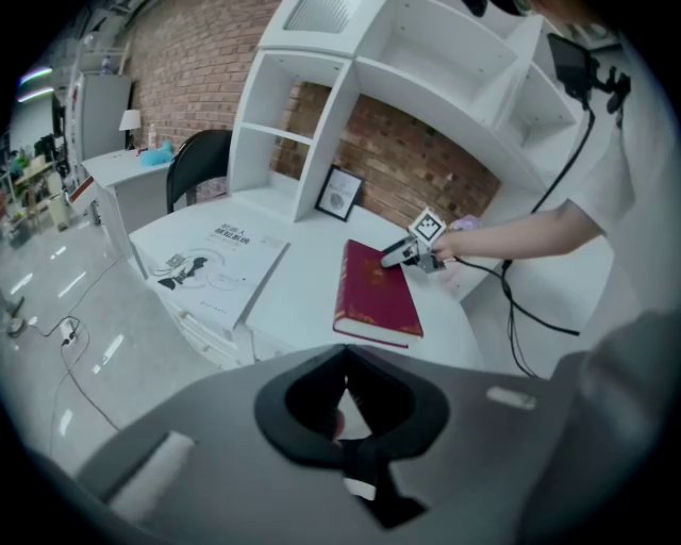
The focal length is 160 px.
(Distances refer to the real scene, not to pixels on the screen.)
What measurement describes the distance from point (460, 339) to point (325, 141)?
71.4 centimetres

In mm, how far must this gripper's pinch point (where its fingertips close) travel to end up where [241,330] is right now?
245

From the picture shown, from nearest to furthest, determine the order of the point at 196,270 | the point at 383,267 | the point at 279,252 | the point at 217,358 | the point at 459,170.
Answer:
1. the point at 196,270
2. the point at 279,252
3. the point at 383,267
4. the point at 217,358
5. the point at 459,170

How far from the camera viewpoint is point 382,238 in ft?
2.345

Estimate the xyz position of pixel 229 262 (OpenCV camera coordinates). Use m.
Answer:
(-0.222, -0.006, 0.279)

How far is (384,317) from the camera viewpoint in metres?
0.290

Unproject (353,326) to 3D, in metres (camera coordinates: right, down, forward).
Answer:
(0.020, 0.107, 0.272)

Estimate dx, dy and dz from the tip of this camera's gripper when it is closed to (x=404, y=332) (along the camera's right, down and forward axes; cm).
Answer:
(11.0, 7.3, 16.8)

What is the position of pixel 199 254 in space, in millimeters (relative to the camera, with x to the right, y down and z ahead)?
(-284, -21, 258)

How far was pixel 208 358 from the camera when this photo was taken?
566 millimetres

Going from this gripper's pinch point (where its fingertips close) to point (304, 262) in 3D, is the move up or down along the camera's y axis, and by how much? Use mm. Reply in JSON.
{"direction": "up", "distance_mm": 61}

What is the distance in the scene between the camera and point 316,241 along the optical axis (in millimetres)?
482

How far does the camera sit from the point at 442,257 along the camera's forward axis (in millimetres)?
382

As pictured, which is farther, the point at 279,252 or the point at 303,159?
the point at 303,159

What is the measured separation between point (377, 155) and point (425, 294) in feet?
1.931

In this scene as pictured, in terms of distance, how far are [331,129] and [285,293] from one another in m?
0.476

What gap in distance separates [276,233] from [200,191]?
0.356 metres

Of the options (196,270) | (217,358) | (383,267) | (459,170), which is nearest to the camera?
(196,270)

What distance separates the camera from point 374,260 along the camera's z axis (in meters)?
0.436

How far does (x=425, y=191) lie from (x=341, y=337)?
2.299 ft

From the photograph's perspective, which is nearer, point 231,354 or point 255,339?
point 255,339

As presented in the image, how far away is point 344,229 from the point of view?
63.0 centimetres

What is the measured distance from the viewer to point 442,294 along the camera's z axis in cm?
55.2

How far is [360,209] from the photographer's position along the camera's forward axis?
0.670m

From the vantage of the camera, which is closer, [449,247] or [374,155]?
[449,247]

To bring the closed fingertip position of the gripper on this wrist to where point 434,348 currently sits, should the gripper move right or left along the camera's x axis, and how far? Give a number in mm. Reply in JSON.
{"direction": "right", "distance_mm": 217}

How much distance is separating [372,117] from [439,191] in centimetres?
42.9
